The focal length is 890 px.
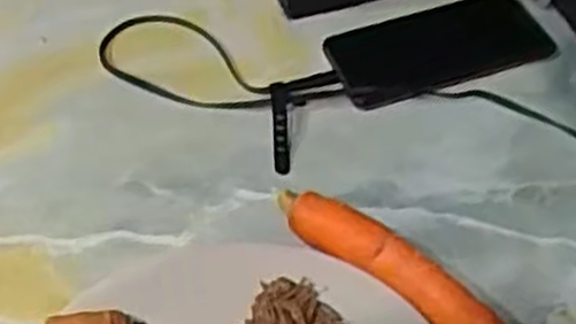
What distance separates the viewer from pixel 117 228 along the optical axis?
0.569 meters

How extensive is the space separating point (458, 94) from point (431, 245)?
13.1 cm

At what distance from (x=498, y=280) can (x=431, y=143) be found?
11.3cm

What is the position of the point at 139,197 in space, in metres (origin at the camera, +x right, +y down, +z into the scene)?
(-0.096, 0.023, 0.584)

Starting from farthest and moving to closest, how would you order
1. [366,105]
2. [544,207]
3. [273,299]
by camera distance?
[366,105] → [544,207] → [273,299]

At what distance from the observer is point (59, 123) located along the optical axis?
2.049 feet

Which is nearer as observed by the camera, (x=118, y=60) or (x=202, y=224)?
(x=202, y=224)

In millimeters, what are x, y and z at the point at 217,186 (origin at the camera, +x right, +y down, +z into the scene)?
(-45, 16, 583)

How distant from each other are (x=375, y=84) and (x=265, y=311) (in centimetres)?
20.2

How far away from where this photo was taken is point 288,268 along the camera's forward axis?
520mm

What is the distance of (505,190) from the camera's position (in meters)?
0.570

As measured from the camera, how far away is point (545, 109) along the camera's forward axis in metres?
0.607

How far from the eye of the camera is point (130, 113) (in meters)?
0.632

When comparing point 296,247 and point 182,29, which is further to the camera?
point 182,29

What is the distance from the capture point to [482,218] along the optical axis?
0.556 meters

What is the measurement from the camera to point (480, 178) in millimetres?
576

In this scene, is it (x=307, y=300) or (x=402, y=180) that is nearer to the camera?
(x=307, y=300)

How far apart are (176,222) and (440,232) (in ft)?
0.546

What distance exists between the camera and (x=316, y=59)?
0.640 meters

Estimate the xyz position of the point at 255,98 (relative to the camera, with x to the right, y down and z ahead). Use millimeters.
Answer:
(-22, -45, 628)

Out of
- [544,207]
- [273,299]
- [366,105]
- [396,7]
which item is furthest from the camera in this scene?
[396,7]

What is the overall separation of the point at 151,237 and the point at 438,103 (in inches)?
8.61

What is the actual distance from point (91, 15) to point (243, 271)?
27.4cm
